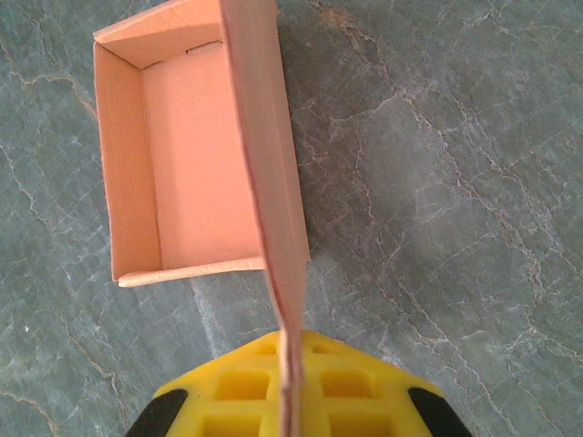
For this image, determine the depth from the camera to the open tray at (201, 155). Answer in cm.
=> About 22.7 cm.
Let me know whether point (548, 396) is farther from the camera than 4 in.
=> Yes
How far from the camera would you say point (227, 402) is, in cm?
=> Approximately 6.1 cm.
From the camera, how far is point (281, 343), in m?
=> It's about 0.081 m away.
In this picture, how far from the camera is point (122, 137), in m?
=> Maybe 0.219 m.
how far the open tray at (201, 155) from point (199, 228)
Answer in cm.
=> Best guess: 4.6 cm.
